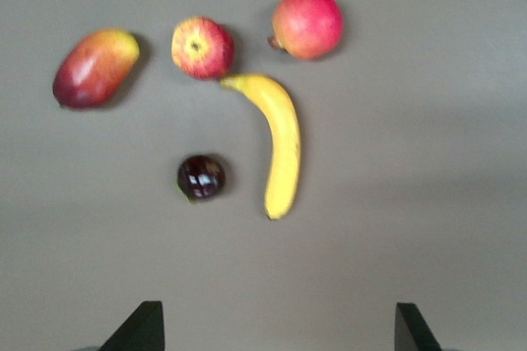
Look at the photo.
Should I advise someone starting from the apple to search to the left in the image for the fruits? -> No.
If the apple tows the fruits behind it, which way is the pair heading in the image, right or left? -> Left.
